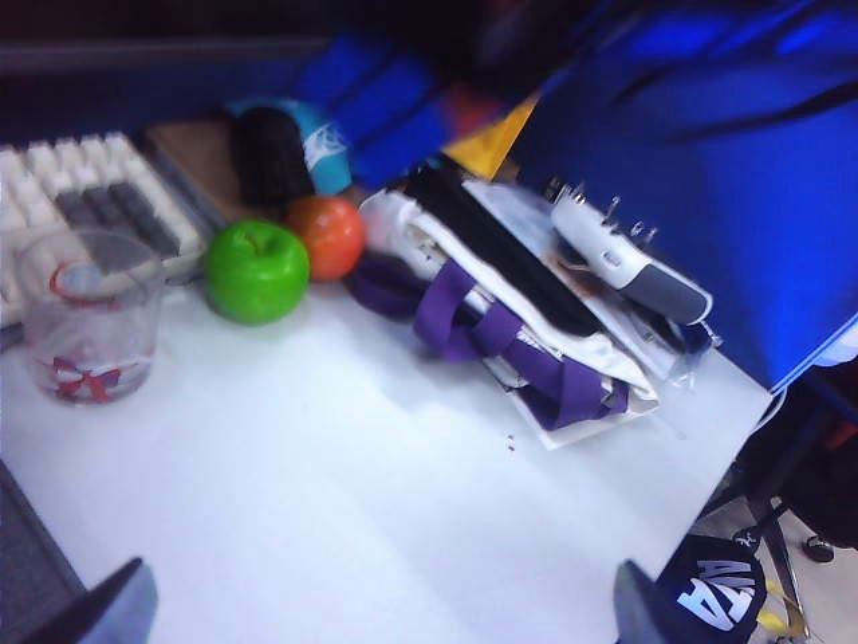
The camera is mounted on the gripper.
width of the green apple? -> About 3.0 inches across.
